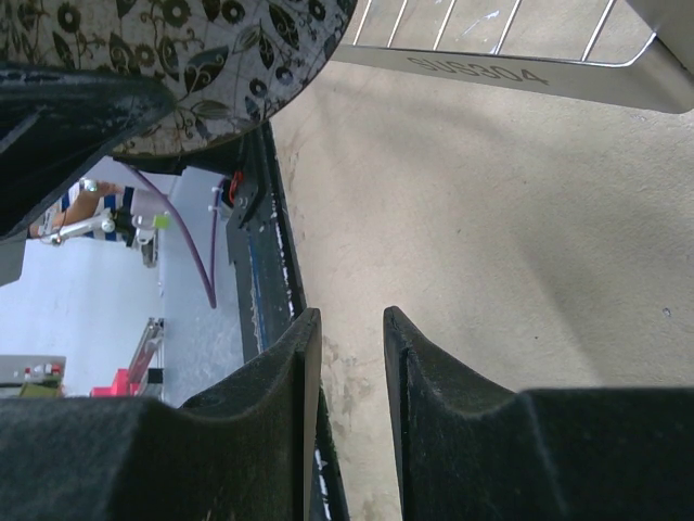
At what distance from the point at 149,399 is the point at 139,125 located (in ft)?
0.401

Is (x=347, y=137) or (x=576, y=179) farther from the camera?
(x=347, y=137)

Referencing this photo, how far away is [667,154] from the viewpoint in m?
0.147

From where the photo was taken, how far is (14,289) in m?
2.635

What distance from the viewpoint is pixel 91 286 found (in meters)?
2.783

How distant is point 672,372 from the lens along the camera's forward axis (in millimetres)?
137

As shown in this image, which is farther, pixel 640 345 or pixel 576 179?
pixel 576 179

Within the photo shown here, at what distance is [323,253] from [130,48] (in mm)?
207

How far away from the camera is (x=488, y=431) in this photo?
0.042 metres

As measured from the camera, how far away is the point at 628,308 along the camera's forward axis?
0.496ft

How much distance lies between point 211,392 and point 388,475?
0.195m

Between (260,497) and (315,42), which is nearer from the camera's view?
(260,497)

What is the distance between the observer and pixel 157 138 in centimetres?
16.9

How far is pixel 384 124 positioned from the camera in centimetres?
29.7

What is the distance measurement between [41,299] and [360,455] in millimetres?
3107

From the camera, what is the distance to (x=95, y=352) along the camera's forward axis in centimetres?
264.5

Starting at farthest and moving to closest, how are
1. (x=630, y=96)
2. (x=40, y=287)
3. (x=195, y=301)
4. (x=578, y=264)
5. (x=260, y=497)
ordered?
(x=40, y=287) → (x=195, y=301) → (x=578, y=264) → (x=630, y=96) → (x=260, y=497)

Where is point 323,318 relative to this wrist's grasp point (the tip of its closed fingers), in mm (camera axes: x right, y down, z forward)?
(-23, 25, 184)

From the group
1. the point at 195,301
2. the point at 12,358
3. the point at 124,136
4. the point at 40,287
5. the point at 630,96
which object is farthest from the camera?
the point at 40,287

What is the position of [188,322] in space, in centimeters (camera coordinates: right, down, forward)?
(-26.6, 9.0, 67.9)

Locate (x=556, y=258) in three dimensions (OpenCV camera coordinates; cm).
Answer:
(8.4, -0.3, 17.7)

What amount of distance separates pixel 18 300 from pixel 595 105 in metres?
3.296

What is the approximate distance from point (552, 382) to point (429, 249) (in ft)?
0.323

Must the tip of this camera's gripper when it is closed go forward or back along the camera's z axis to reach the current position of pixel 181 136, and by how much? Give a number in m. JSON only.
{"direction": "forward", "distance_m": 0.027}

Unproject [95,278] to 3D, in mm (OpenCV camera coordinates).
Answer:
(-1721, 80, 2811)

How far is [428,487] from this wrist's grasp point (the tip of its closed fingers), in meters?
0.086

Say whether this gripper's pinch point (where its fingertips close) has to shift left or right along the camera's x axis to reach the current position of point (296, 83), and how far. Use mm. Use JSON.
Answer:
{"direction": "left", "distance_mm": 24}
